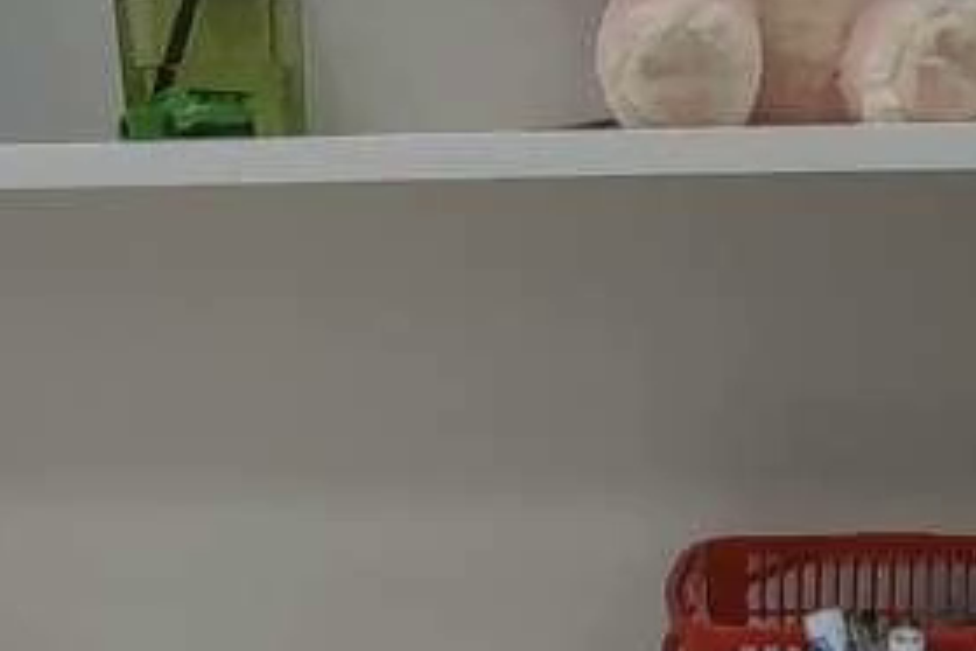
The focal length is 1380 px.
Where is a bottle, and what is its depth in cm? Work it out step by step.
Location: (208, 40)
Edges: (121, 35), (302, 29)
Apparent size = sqrt((302 - 121)**2 + (35 - 29)**2) = 181 px
Actual size ~ 10.0 cm
Depth = focal length * actual size / apparent size = 1380 * 10.0 / 181 = 76.2 cm
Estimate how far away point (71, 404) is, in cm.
85.1
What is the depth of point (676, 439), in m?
0.83
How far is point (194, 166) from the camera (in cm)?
42.3
